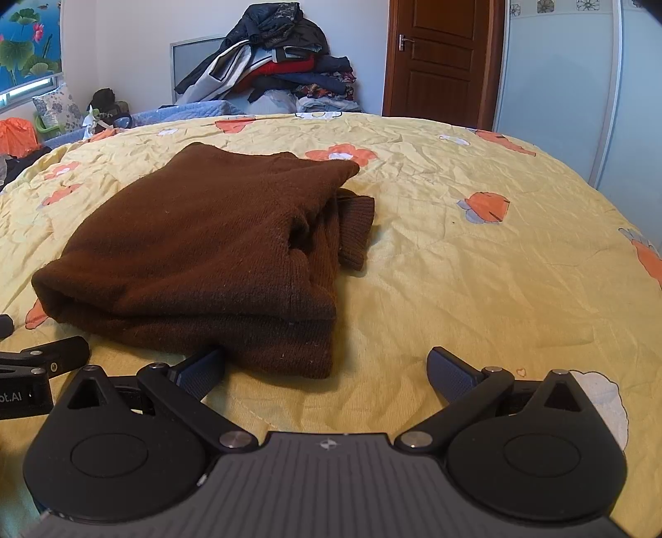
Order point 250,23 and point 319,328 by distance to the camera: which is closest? point 319,328
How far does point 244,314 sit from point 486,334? 13.7 centimeters
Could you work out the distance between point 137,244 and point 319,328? 13.1 centimeters
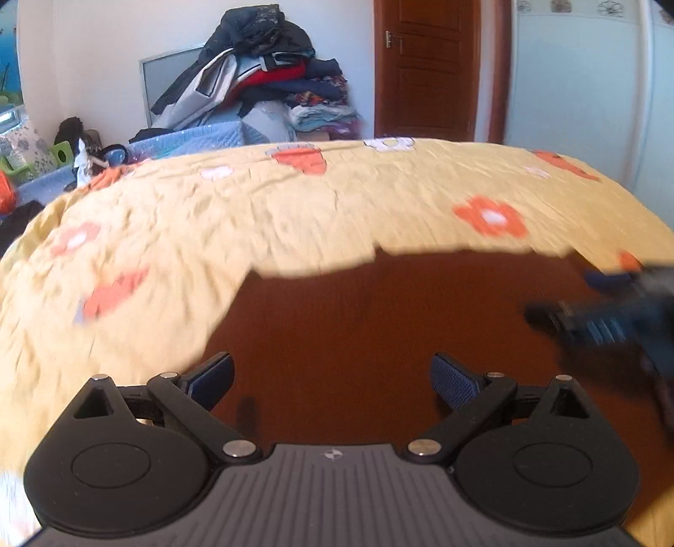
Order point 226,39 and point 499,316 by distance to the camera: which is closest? point 499,316
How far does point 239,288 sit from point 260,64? 177.5 centimeters
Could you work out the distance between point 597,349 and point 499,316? 9.6 centimeters
